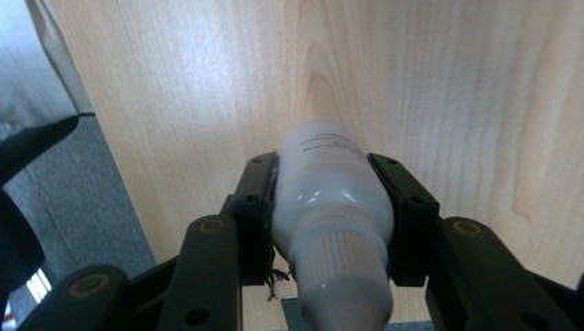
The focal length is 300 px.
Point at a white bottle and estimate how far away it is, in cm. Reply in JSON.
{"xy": [334, 211], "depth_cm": 7.1}
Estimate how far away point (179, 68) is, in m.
0.155
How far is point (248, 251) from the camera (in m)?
0.079
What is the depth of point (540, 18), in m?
0.143
